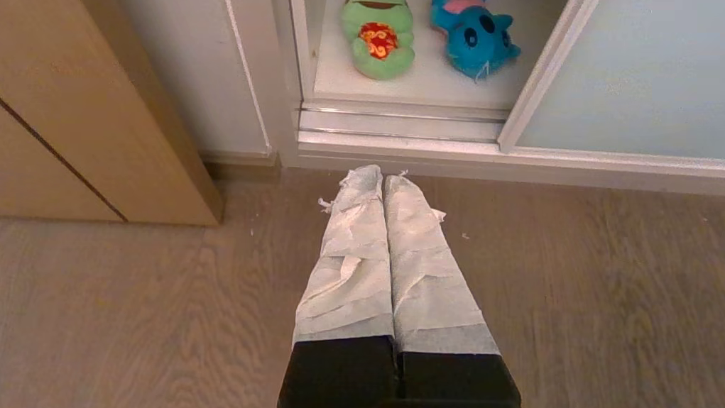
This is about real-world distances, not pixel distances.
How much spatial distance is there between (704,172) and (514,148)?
1.015 feet

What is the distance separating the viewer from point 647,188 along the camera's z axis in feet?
2.674

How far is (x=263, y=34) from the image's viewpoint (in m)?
0.523

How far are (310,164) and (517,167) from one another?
350 millimetres

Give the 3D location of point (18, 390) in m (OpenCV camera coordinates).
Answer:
(-0.503, 0.274, 0.638)

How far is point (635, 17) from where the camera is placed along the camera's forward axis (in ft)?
1.686

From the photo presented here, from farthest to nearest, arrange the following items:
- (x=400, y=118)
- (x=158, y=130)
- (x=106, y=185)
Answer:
(x=400, y=118) → (x=106, y=185) → (x=158, y=130)

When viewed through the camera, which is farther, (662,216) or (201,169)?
(662,216)

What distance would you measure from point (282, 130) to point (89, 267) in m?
0.386

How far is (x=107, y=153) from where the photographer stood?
53.3cm

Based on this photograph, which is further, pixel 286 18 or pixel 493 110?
pixel 493 110

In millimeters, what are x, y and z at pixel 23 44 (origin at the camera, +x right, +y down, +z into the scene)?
(-291, -137, 374)

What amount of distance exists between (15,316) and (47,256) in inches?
3.98

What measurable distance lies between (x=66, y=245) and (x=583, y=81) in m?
0.817

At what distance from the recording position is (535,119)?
692 mm

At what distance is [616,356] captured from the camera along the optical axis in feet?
2.287

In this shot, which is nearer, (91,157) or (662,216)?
(91,157)

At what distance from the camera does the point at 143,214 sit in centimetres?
69.5

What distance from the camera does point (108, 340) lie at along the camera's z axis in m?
0.672

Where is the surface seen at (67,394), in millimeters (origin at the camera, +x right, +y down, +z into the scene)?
(-428, 278, 639)

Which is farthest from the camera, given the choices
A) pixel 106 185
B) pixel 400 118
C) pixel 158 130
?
pixel 400 118

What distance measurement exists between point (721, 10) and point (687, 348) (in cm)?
47.7

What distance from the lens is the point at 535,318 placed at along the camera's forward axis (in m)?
0.716
